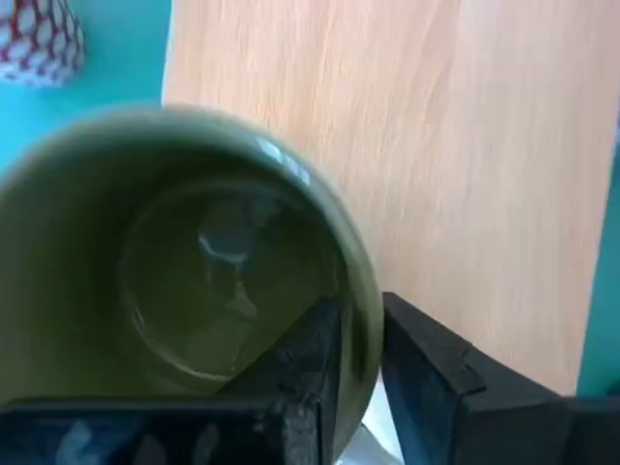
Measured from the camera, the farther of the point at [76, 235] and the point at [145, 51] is the point at [145, 51].
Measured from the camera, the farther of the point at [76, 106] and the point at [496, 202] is the point at [76, 106].
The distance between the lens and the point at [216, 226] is 156 mm.
